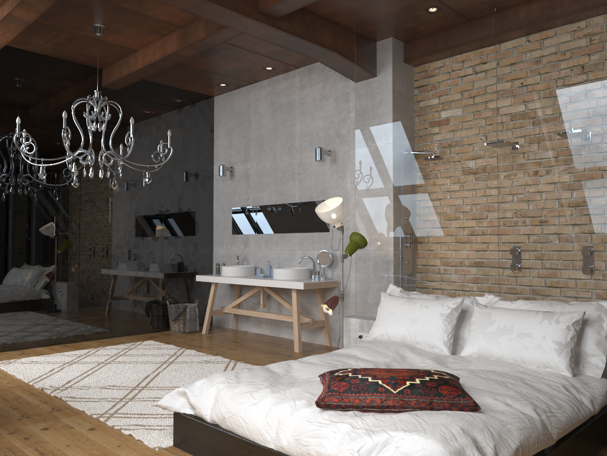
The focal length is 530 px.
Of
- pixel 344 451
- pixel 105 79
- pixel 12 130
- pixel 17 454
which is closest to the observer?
pixel 344 451

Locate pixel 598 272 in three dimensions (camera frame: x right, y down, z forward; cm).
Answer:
(200, 30, 356)

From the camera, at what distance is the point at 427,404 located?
2.36 m

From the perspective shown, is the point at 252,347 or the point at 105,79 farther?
the point at 105,79

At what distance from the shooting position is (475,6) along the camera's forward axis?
424 centimetres

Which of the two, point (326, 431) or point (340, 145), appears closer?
point (326, 431)

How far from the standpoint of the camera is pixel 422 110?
15.0 feet

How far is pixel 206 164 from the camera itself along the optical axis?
7671mm

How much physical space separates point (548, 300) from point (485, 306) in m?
0.51

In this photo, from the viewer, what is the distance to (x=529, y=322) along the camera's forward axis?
3338mm

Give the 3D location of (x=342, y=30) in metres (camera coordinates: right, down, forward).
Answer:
(0.39, -1.99, 5.30)

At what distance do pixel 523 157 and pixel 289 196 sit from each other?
3.24m

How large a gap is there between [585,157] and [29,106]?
564 cm

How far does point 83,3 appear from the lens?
189 inches

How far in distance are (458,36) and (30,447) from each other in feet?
13.8

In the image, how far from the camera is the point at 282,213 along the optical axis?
21.9 feet

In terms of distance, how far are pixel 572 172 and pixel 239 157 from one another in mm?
4617

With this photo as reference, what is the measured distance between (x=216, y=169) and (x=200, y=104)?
963 millimetres

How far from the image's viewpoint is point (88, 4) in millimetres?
4826

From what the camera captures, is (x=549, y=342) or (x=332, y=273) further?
(x=332, y=273)

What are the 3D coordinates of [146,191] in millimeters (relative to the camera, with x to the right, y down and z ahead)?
(-2087, -483, 6971)

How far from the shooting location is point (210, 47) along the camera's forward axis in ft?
17.4

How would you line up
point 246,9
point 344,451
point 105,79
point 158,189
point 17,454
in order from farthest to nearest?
point 158,189 → point 105,79 → point 246,9 → point 17,454 → point 344,451
